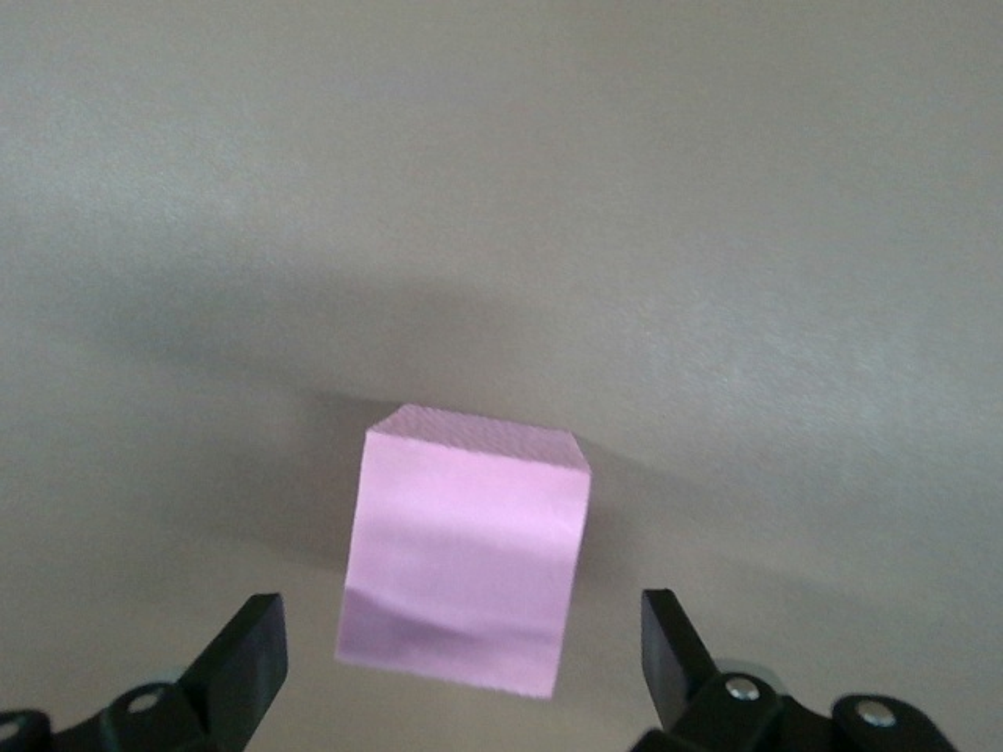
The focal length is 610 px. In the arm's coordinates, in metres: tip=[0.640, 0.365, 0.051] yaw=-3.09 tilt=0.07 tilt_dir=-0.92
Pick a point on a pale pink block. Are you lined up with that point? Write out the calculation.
Pale pink block: at (472, 502)
Spot straight below the gripper: (465, 599)
Gap right in the picture ≈ 0.003 m
Gap up in the picture ≈ 0.029 m
Picture right, in the arm's axes = (cos(yaw), sin(yaw)) = (cos(-3.09), sin(-3.09)) = (-0.999, -0.052)
Picture up, in the arm's axes = (-sin(yaw), cos(yaw)) = (0.052, -0.999)
Move = gap right · picture right + gap up · picture up = 0.003 · (-0.999, -0.052) + 0.029 · (0.052, -0.999) = (-0.001, -0.029) m
Target = tip + move = (0.640, 0.365) + (-0.001, -0.029) = (0.639, 0.336) m
Distance to move = √((-0.001)² + (-0.029)²) = 0.029 m
Lined up (within 0.02 m)? 0.029 ≥ 0.02, so no
